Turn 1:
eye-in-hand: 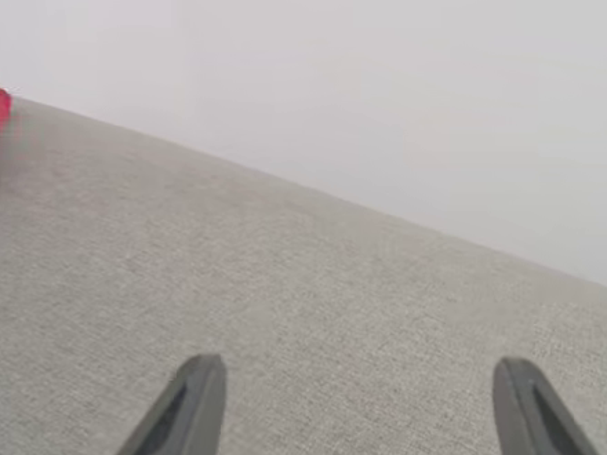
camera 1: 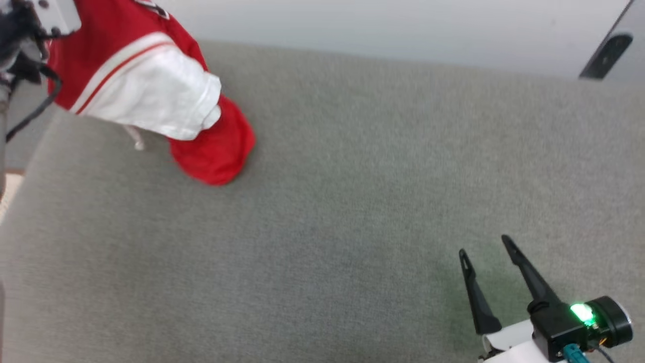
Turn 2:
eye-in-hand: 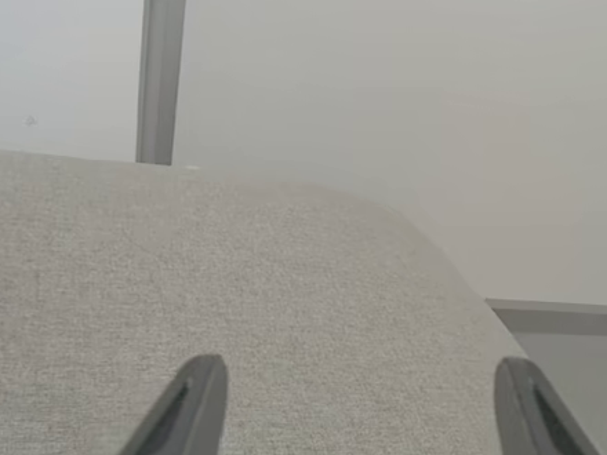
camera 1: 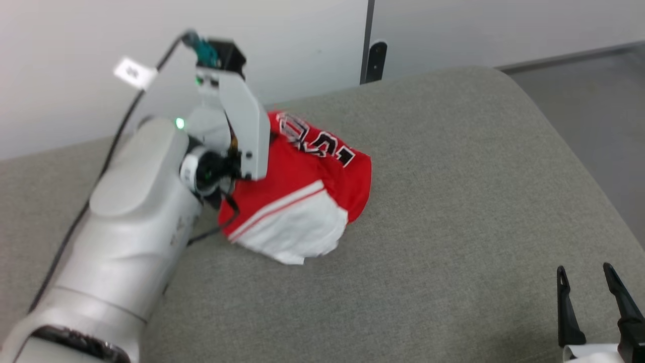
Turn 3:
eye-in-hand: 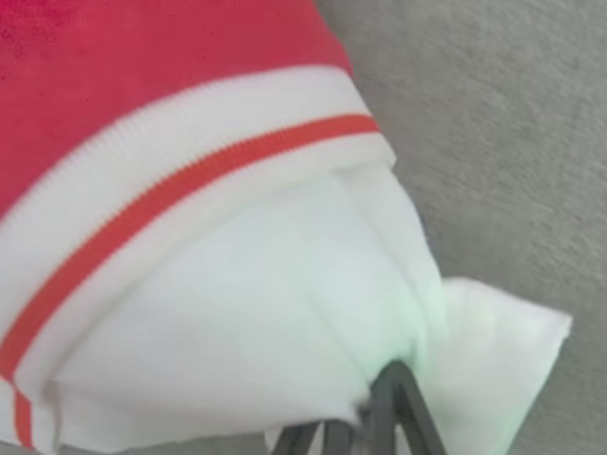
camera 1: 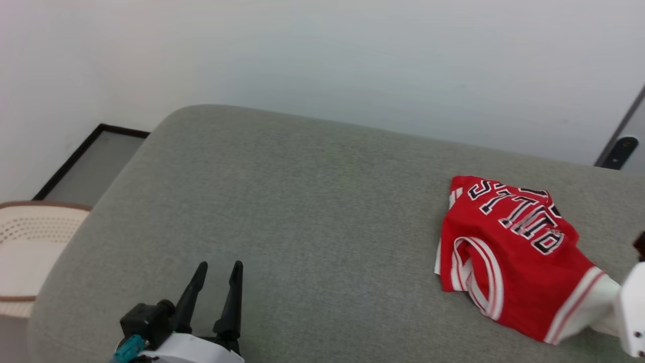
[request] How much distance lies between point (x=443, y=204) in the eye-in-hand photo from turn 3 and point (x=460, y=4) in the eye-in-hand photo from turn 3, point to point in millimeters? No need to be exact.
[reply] 59
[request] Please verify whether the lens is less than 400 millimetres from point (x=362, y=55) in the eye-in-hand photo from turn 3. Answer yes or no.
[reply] yes
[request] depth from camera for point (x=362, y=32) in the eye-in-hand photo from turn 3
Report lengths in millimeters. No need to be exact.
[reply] 188
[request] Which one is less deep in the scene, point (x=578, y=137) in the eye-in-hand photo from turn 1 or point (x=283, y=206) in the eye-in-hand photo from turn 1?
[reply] point (x=283, y=206) in the eye-in-hand photo from turn 1
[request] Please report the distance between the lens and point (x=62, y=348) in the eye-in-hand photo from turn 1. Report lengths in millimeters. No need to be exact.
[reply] 274
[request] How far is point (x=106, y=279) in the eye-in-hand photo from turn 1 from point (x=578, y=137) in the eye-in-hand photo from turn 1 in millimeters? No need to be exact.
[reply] 403
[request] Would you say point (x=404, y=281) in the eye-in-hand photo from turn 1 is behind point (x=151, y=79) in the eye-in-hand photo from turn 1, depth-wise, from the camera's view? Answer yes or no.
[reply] no
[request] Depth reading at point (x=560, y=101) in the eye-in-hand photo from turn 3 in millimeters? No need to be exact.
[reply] 195
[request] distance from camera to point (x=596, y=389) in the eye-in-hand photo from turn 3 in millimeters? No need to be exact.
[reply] 183
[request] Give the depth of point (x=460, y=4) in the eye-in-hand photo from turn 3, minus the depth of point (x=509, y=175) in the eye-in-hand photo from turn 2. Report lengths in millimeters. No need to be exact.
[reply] -675
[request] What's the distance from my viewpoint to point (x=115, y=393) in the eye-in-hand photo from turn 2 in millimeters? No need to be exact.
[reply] 283
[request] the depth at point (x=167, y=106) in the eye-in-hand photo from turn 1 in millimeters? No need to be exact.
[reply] 747
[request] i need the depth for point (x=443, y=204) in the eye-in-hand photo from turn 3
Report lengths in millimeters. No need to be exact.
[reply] 184
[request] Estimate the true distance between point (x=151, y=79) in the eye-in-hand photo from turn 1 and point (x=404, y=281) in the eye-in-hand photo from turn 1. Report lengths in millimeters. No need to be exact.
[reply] 487
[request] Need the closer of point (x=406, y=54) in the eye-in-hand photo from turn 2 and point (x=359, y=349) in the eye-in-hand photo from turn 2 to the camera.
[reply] point (x=359, y=349) in the eye-in-hand photo from turn 2
